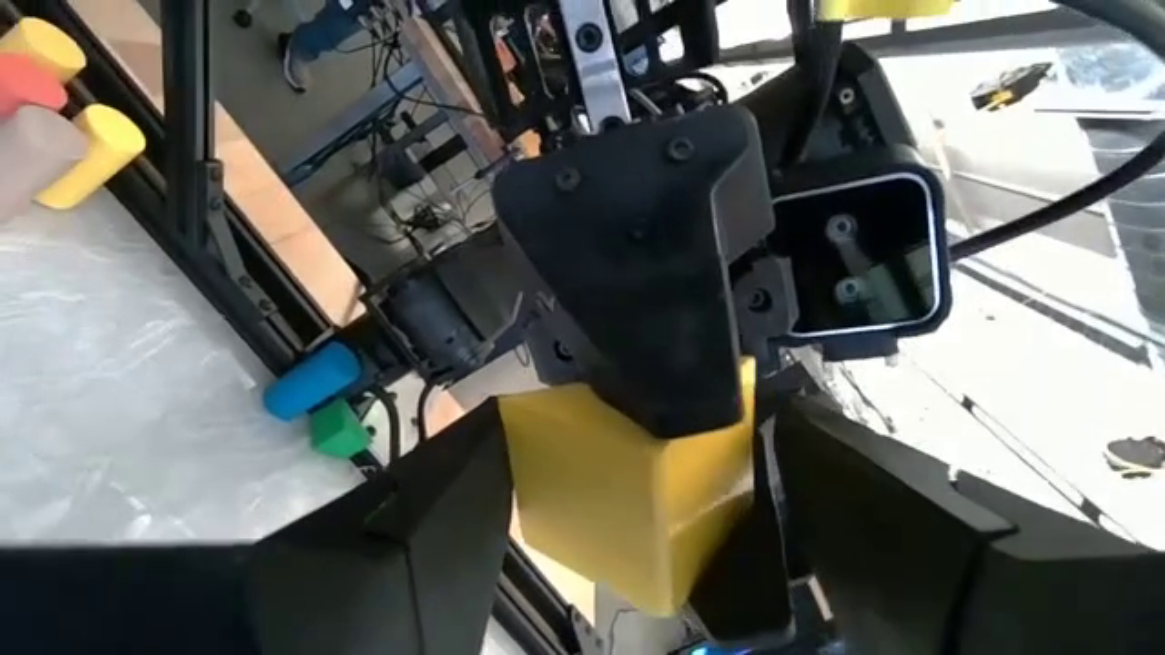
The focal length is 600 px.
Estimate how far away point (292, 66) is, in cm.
260.2
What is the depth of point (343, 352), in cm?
40.9
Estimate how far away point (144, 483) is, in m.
0.303
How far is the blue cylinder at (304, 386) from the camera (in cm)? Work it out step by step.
Real size ≈ 6.8 cm
Edges: (269, 410), (354, 353)
Apparent size = √((354 - 269)² + (410 - 353)²) = 102 px
Depth = focal length × real size / apparent size = 600 × 6.8 / 102 = 40.0 cm
